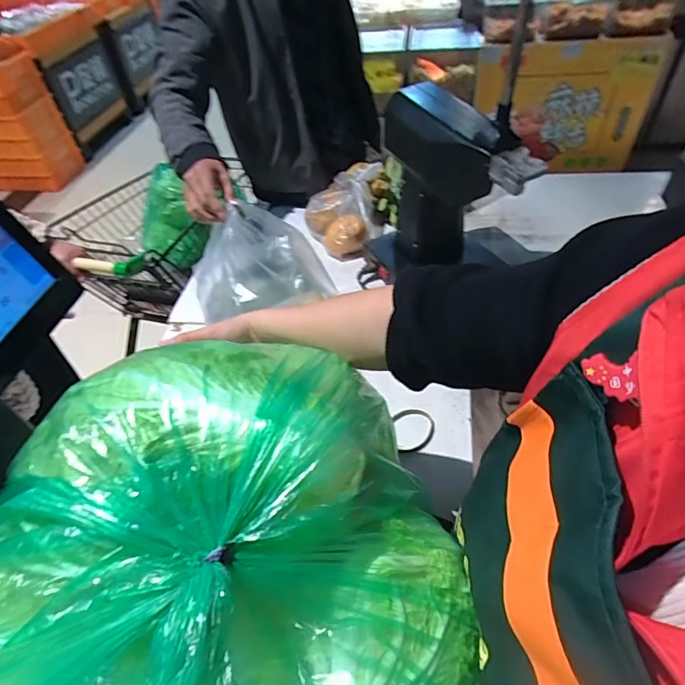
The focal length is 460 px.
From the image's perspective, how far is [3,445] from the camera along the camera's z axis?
461 mm

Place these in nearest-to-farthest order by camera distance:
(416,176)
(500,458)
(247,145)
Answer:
(500,458) → (416,176) → (247,145)

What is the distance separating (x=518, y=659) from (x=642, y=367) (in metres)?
0.176

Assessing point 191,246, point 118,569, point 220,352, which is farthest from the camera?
point 191,246

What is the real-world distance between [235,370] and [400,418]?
461 mm

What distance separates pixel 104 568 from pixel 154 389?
4.63 inches

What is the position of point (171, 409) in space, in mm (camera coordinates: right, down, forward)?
(-120, 47, 324)

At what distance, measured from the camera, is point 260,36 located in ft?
3.181

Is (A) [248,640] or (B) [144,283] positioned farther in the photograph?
(B) [144,283]

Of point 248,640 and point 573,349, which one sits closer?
point 573,349

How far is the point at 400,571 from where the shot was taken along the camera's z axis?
12.82 inches

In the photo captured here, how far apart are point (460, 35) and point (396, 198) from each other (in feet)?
4.368

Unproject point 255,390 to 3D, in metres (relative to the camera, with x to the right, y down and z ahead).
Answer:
(-0.066, 0.037, 0.351)

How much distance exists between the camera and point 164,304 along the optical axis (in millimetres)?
1434

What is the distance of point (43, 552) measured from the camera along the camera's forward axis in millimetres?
302

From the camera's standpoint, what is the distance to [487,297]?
15.63 inches

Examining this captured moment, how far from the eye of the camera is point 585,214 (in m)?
1.076

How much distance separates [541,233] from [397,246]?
0.392 meters

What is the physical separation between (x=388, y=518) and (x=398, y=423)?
42.9 cm

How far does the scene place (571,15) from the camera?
1766 mm

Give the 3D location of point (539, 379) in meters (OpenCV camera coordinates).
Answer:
(0.126, 0.024, 0.295)

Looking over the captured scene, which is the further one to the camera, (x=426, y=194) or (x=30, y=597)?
(x=426, y=194)

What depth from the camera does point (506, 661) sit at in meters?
0.266
